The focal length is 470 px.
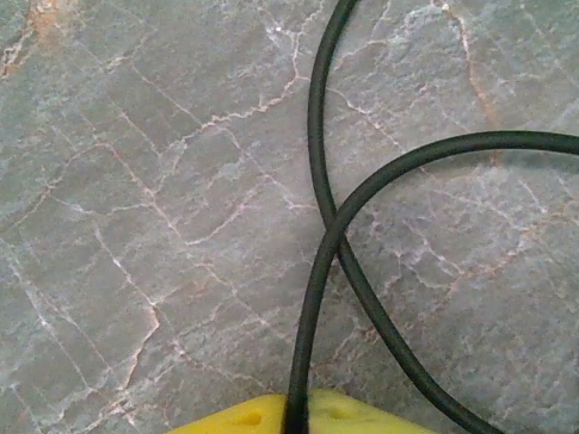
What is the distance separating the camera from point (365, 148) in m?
0.096

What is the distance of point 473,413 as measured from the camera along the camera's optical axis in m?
0.087

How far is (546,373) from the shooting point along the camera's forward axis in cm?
8.8

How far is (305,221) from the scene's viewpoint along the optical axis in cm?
9.6

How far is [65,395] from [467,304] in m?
0.087

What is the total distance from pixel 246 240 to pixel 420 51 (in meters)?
0.052

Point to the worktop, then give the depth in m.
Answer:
(93,192), 0.103 m

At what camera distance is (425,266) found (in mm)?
92

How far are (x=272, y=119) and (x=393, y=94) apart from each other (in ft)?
0.082

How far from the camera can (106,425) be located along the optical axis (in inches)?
3.88

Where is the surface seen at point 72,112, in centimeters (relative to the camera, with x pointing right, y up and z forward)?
(-4.8, 2.3, 10.5)

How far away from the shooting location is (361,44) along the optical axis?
0.319 ft

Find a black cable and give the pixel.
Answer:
(486, 138)

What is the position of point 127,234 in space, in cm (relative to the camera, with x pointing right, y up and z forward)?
(-3.5, -0.4, 10.1)

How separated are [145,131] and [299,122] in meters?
0.033

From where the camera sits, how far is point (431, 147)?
9.1cm
